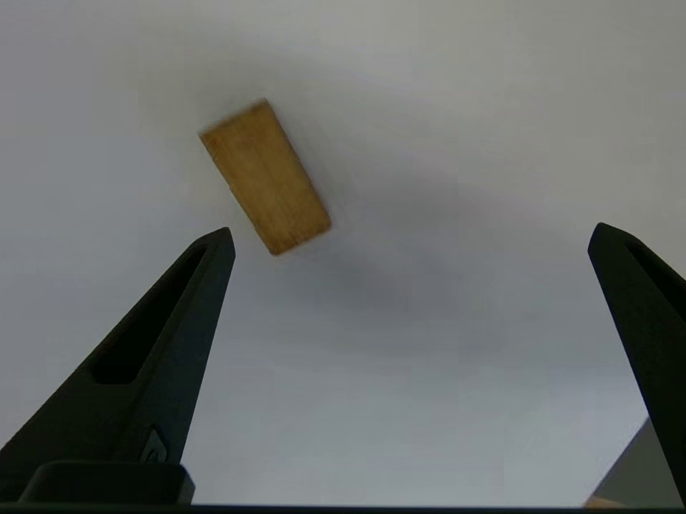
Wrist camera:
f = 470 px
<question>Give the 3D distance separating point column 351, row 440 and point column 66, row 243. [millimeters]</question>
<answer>I'd say 215 millimeters.</answer>
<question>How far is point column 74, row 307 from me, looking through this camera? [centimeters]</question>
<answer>It's 23.8 centimeters away.</answer>
